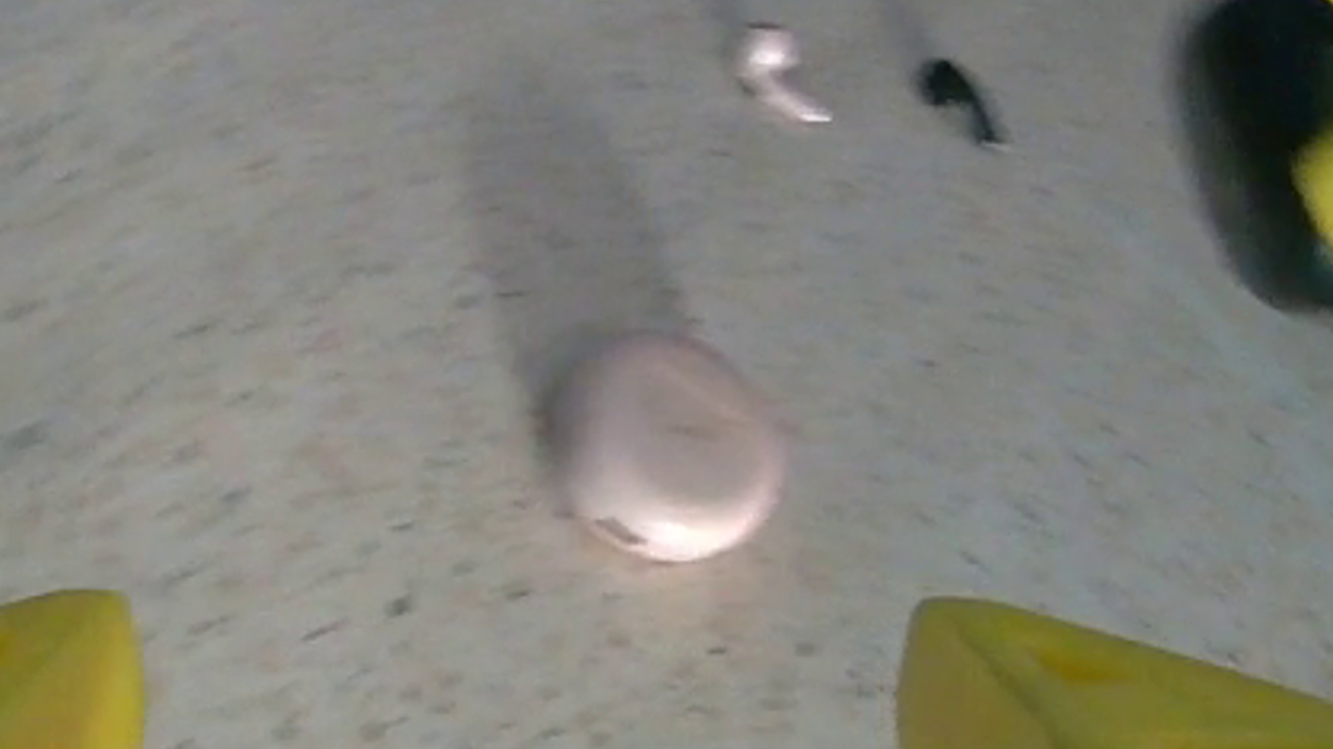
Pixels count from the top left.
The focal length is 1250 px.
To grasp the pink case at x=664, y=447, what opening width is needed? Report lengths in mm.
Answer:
Approx. 49 mm.
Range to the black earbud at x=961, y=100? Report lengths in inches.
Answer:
Approx. 15.2 in.
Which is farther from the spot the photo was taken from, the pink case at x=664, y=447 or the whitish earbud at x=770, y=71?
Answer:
The whitish earbud.
